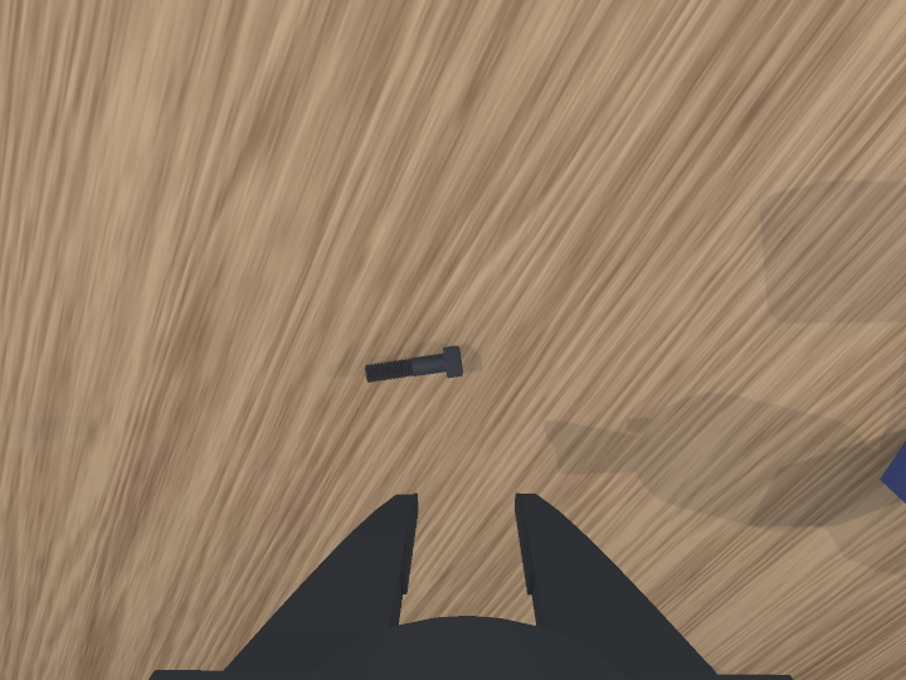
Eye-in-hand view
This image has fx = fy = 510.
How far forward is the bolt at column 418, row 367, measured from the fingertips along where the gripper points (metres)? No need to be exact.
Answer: 0.06 metres
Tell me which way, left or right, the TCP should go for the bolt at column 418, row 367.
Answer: left
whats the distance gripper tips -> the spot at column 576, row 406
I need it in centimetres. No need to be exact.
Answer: 10 centimetres
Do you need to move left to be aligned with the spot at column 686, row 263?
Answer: no
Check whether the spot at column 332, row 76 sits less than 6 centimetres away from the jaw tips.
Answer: no
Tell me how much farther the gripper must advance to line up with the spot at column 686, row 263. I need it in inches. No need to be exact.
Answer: 3 inches
